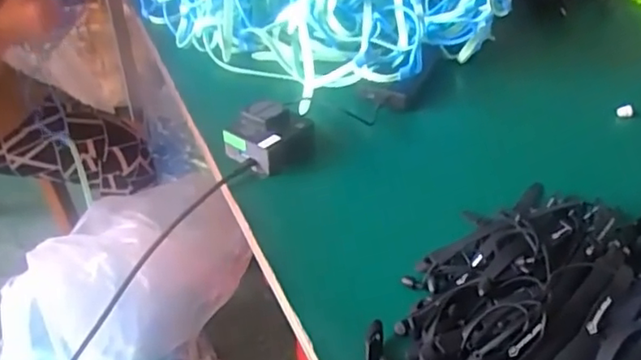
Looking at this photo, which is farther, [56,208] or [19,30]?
[56,208]

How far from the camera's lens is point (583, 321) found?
422 millimetres

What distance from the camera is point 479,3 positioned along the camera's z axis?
0.820 meters

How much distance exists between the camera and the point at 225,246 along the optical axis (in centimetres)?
124.3

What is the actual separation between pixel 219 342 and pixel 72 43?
1.334 metres

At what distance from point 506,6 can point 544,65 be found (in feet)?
0.881

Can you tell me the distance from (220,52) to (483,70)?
0.454m

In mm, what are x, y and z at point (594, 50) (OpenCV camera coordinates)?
(484, -229, 1064)

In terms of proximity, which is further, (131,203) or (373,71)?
(131,203)

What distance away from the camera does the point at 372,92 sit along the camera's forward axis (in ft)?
2.567

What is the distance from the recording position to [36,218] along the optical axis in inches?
72.90

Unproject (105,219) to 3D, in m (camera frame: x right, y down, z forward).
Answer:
(-0.432, 0.079, 1.210)

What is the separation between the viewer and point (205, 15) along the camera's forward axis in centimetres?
89.0

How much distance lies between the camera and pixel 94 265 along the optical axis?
102.1cm

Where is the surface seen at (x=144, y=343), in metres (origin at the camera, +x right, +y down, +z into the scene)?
(-0.324, 0.302, 1.110)

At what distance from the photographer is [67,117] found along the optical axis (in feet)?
4.292

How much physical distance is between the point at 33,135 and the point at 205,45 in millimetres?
567

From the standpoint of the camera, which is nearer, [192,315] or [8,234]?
[192,315]

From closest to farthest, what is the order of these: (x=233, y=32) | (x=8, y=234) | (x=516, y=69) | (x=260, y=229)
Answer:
(x=260, y=229) → (x=233, y=32) → (x=516, y=69) → (x=8, y=234)

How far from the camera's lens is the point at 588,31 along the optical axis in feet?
3.571

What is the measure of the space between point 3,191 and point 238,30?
4.341 ft

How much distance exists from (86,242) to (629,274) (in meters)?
0.887

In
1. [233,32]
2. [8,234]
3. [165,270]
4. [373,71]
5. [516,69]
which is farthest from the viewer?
[8,234]
